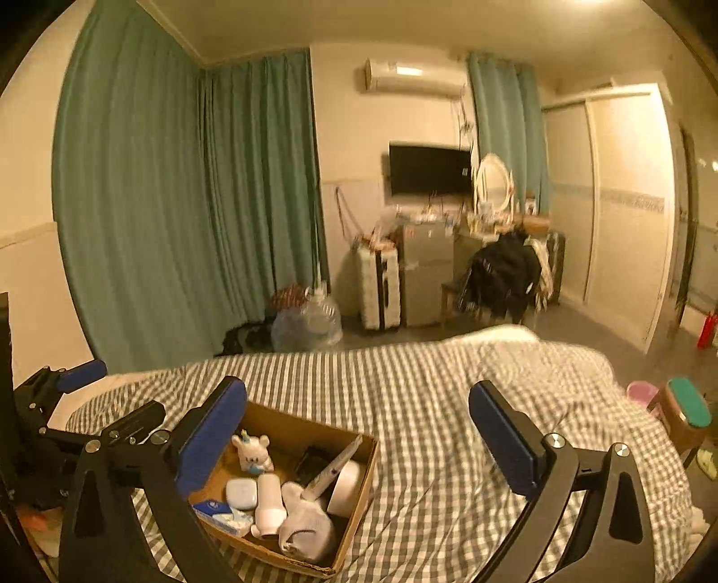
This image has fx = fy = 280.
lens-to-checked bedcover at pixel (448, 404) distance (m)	0.46
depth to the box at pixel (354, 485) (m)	0.28
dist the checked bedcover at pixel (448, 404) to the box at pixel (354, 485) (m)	0.24
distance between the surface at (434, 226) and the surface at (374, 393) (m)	1.68
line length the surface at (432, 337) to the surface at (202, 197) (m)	2.12
